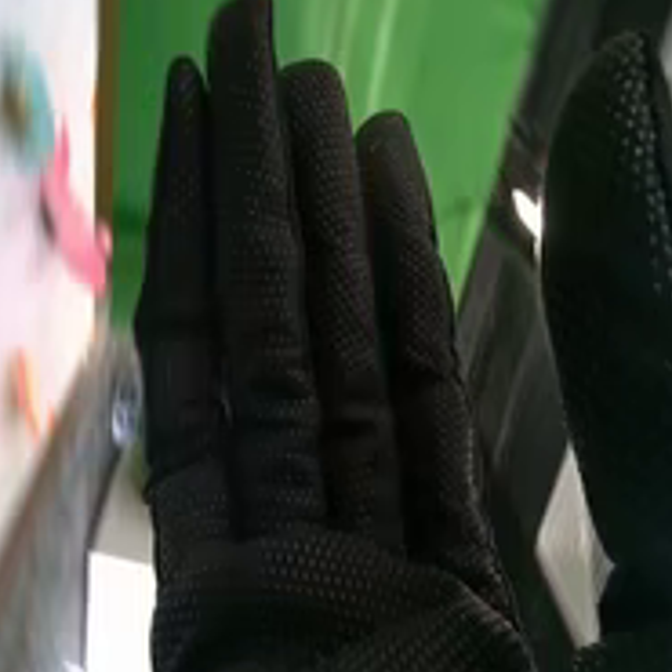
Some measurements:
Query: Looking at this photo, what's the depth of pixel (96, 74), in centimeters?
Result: About 37.0 cm.
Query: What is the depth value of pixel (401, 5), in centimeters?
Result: About 140.4 cm.
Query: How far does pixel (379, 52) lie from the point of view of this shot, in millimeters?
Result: About 1423 mm.
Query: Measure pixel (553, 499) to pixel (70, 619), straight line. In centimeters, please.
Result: About 317.3 cm.
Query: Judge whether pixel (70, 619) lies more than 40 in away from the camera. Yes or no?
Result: Yes.
